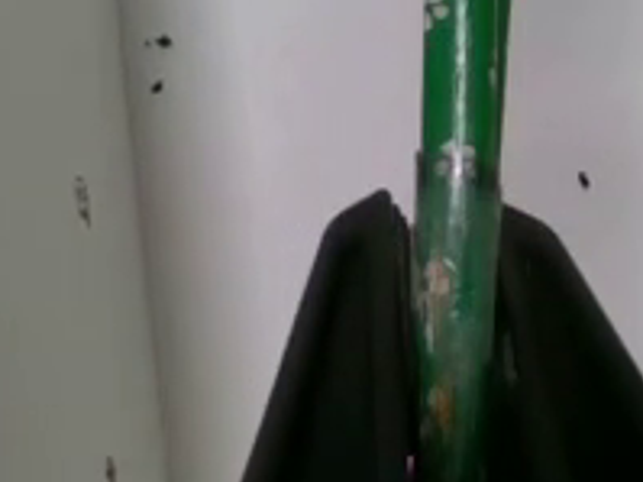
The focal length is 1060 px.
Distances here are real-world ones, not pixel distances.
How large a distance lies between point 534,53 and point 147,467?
0.499 feet

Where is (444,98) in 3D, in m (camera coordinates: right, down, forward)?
(0.012, -0.014, 0.102)

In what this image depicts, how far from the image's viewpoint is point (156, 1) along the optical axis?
11.84 inches

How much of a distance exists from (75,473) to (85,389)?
2.1 cm

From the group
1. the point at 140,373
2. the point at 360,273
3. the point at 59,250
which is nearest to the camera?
the point at 360,273

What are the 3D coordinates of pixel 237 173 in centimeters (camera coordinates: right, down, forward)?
(-2.3, -1.8, 29.3)

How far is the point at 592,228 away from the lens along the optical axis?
0.284 metres

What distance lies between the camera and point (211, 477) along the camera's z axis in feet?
0.917

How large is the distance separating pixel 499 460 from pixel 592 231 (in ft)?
0.638

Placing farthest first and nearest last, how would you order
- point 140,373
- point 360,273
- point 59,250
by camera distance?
point 140,373 → point 59,250 → point 360,273

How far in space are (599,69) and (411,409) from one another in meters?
0.212

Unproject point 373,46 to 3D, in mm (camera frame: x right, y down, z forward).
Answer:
(14, -54, 295)

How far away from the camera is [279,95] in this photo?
295mm

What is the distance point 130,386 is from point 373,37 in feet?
0.386

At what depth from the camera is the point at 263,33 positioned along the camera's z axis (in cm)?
29.8

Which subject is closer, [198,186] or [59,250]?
[59,250]

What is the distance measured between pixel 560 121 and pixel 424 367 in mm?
202

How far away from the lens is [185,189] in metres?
0.292

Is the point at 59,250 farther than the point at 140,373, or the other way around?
the point at 140,373

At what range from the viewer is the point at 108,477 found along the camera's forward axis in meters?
0.226

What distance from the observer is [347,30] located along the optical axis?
297mm

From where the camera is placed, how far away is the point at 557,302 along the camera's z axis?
0.347 ft
